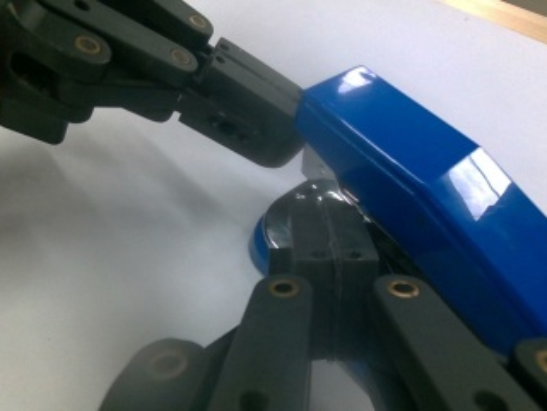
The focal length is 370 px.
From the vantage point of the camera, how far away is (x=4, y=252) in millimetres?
137

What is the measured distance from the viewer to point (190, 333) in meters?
0.12

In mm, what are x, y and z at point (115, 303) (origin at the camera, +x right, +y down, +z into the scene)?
(-52, 32, 123)

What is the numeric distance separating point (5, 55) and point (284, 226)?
0.08m

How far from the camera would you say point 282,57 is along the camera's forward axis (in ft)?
0.72

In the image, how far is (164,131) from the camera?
178mm

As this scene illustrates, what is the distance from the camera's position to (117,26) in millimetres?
86

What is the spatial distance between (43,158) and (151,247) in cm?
7.4

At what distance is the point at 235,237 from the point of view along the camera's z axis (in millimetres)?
139

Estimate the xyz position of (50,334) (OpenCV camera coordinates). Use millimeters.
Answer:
(-69, 40, 117)

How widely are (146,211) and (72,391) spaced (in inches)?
2.56

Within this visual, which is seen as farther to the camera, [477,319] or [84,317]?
[84,317]

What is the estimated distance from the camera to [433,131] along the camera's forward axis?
0.09m

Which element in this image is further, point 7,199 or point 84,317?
point 7,199

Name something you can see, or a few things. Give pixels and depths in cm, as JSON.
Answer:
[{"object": "stapler", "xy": [453, 206], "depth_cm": 7.0}]

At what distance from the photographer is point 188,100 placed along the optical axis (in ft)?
0.34

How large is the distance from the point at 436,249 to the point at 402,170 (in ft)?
0.06

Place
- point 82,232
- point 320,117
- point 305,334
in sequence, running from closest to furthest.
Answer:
point 305,334, point 320,117, point 82,232
